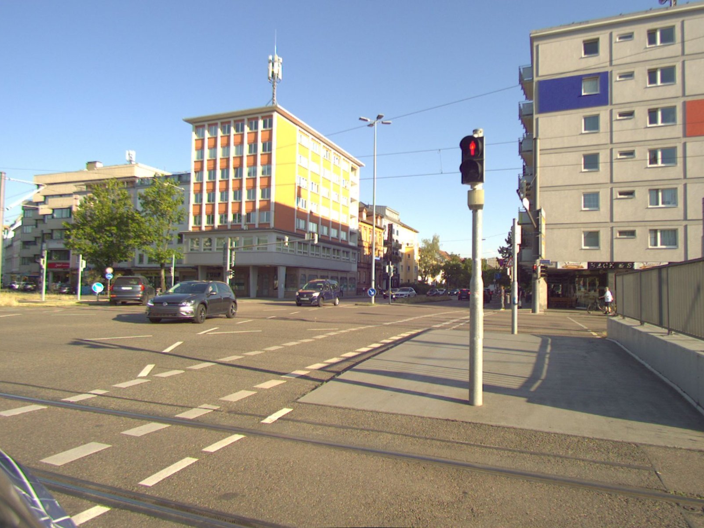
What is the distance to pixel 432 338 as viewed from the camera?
35.9ft

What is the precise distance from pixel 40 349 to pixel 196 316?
541 centimetres

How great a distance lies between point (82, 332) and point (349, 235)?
61.1m

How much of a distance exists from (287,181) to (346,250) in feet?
61.7

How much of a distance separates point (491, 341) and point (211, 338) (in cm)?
729

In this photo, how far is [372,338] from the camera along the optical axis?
11.9 metres

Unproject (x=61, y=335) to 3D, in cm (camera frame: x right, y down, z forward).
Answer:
(-788, 188, 1235)

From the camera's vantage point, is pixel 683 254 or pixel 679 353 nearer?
pixel 679 353

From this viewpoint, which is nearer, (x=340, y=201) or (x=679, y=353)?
(x=679, y=353)

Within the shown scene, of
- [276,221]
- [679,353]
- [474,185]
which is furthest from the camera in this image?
[276,221]

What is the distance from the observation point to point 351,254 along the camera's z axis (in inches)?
2889

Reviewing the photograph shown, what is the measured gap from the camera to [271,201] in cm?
5343

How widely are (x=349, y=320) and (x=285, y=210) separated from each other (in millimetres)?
38485

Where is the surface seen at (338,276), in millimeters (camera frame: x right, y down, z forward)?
(-2159, 1857, 69508)

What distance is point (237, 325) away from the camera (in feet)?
49.8

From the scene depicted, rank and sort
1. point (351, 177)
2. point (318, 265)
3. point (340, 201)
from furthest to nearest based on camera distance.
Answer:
1. point (351, 177)
2. point (340, 201)
3. point (318, 265)

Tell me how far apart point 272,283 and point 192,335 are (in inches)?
1909

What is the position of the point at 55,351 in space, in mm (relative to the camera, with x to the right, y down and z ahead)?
(-6233, 1795, 9562)

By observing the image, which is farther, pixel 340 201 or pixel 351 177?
pixel 351 177

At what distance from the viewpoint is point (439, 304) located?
49.3 meters

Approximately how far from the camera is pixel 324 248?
2540 inches

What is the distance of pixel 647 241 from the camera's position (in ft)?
97.0

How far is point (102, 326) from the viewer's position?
1463 cm
